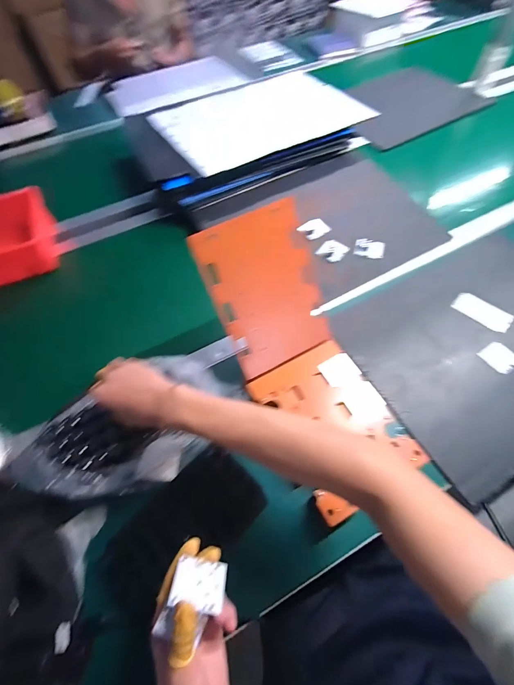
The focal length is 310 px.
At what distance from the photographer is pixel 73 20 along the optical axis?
1134 mm

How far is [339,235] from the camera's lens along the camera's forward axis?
724 mm

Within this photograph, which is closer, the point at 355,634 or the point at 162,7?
the point at 355,634

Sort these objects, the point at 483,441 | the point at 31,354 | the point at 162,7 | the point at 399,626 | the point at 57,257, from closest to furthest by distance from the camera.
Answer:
1. the point at 399,626
2. the point at 483,441
3. the point at 57,257
4. the point at 31,354
5. the point at 162,7

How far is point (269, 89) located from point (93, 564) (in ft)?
3.559

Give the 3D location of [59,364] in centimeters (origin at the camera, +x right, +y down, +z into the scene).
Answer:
(-52.9, 5.9, 83.1)

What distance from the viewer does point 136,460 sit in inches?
17.40

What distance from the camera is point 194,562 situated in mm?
306

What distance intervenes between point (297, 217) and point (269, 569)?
2.278 feet

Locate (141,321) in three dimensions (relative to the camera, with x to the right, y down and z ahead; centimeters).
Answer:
(-34.6, -6.2, 92.4)

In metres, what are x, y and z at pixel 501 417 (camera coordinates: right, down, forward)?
(0.402, 0.124, 0.509)

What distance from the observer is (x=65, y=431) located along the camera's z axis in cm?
44.2

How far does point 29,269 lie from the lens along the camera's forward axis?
682 mm

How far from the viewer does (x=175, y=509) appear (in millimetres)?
429

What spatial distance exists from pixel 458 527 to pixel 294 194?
0.702m

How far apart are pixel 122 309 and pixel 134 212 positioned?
264 millimetres

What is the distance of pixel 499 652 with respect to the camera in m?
0.182

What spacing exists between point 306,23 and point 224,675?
8.836 ft

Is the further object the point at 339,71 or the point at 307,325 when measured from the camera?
the point at 339,71

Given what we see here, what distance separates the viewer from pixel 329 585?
0.467 meters

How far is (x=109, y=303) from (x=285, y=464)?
729 mm

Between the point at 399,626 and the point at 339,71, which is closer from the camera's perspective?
the point at 399,626

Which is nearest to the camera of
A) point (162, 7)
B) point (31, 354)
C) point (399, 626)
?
point (399, 626)
